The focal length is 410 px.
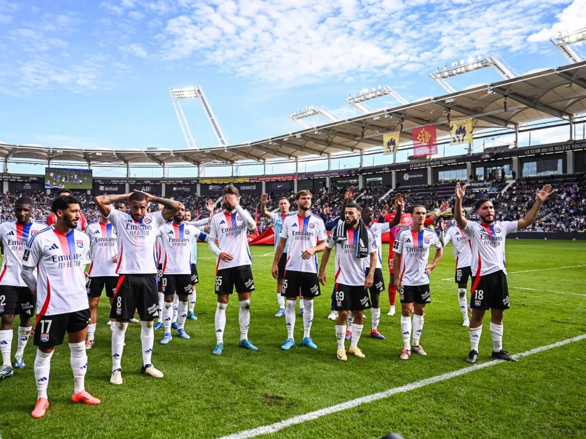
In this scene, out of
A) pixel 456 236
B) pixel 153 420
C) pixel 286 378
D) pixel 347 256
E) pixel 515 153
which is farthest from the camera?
pixel 515 153

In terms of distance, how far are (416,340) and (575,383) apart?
6.35ft

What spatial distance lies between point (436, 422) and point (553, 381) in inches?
81.7

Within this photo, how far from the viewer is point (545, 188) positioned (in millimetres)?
5714

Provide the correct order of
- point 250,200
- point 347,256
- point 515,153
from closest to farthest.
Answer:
1. point 347,256
2. point 515,153
3. point 250,200

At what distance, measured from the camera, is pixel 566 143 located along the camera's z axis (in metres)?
38.5

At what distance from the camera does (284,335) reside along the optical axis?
7097mm

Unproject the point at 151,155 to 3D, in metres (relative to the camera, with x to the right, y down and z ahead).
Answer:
(-20.30, -9.24, 58.61)

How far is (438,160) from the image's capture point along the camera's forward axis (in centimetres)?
4709

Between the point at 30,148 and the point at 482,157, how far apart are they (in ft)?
181

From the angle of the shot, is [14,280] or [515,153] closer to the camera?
[14,280]

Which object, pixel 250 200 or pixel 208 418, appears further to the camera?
pixel 250 200

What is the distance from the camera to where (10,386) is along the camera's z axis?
4.71m

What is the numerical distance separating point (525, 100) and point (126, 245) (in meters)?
37.8

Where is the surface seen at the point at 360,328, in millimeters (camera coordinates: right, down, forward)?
(991, 1593, 5978)

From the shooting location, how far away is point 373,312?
23.3 feet

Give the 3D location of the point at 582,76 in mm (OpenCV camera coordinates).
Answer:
(20414, -10110, 28919)

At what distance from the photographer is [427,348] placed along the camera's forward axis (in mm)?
6339

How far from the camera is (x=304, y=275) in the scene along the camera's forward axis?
20.6 feet

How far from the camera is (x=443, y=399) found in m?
4.44

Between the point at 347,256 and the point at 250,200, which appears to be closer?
the point at 347,256

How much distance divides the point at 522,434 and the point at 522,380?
1448 mm

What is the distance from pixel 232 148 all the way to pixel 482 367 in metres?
50.8
